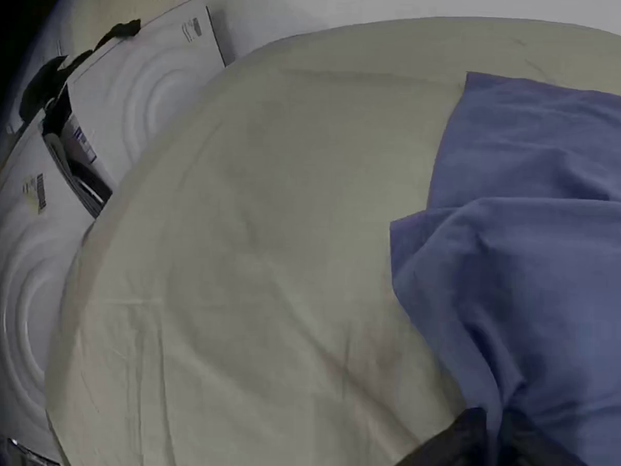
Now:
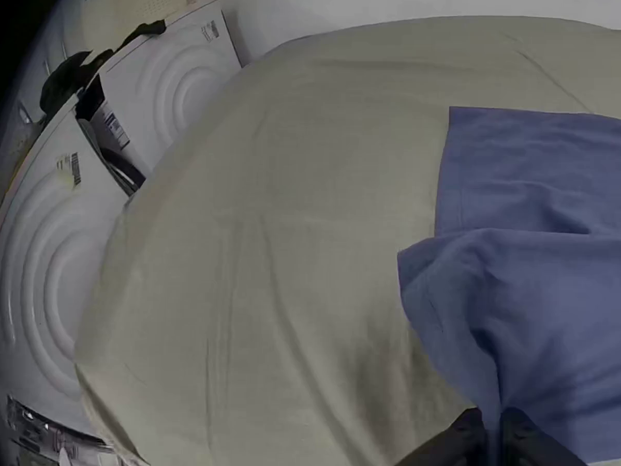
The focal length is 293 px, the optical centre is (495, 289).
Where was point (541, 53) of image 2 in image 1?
[555, 65]
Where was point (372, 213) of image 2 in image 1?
[257, 377]
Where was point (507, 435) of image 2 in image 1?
on the gripper
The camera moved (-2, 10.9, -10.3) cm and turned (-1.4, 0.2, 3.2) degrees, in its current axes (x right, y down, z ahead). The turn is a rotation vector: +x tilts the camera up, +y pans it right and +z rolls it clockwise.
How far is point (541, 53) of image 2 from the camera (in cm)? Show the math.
Same point in image 1: (555, 65)
Lens distortion: too large to triangulate
Depth ≈ 40.7 cm
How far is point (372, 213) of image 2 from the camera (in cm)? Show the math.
Same point in image 1: (257, 377)
Lens distortion: too large to triangulate
Depth ≈ 21.5 cm
